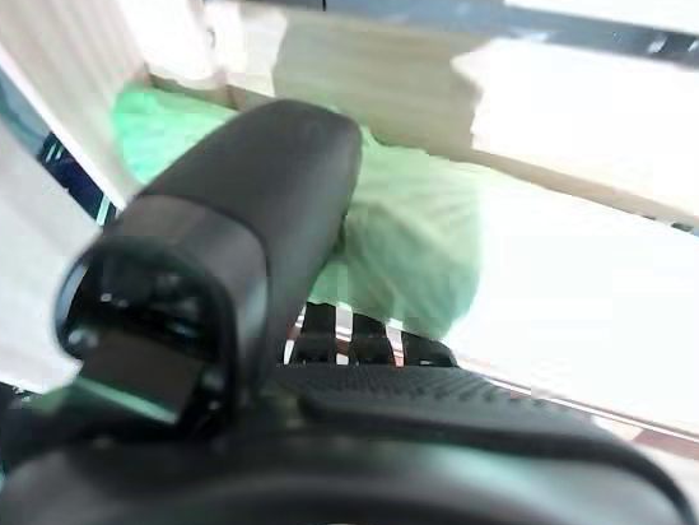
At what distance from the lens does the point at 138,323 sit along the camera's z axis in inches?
2.10

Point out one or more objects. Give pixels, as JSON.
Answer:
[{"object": "green vegetable", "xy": [406, 244]}]

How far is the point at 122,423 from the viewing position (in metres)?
0.05

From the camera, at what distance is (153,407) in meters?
0.05

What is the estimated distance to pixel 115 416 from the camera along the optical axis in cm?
4.8

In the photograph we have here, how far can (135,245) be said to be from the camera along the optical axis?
5.0 cm
